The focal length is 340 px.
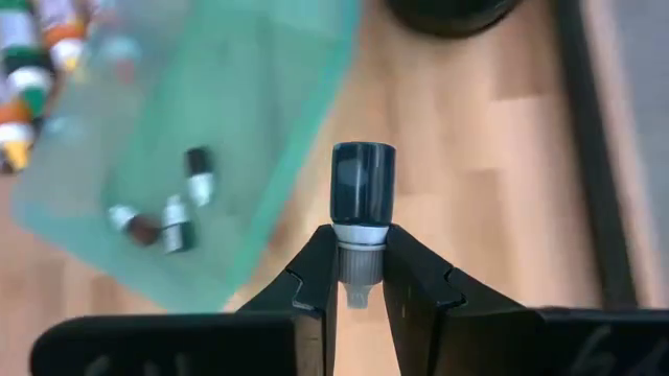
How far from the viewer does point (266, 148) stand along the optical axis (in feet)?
0.984

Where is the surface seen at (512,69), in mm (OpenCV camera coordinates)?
(147, -97, 276)

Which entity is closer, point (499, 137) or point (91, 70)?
point (499, 137)

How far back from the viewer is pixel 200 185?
0.994 feet

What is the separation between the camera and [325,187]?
28.9cm

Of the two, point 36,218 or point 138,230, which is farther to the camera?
point 36,218

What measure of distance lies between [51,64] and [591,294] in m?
0.513

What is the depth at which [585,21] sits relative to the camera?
264 mm

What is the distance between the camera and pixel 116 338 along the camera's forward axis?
1.41 inches

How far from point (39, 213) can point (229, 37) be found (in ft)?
0.823

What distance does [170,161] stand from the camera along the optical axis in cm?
31.2

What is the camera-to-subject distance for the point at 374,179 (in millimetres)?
100

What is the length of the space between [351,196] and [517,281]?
221 mm

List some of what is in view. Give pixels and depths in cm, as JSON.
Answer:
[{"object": "small dark food coloring bottle", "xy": [365, 181], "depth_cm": 9.9}]

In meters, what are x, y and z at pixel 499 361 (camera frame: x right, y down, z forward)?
(0.022, 0.023, 0.045)

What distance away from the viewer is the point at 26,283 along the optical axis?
32.0 centimetres

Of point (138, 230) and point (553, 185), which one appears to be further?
point (138, 230)

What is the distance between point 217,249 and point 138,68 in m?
0.194
